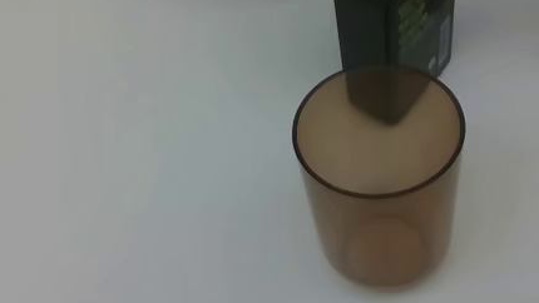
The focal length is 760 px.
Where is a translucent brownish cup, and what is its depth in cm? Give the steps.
Pixel: (377, 130)
Endpoints: (379, 68), (379, 286)
Apparent span = 286 - 68 = 218 px
True span: about 10.4 cm
Distance = focal length * true span / apparent span = 760 * 10.4 / 218 = 36.3 cm
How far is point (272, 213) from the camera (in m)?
0.41
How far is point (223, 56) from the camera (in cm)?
49.0
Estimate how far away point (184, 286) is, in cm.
39.6
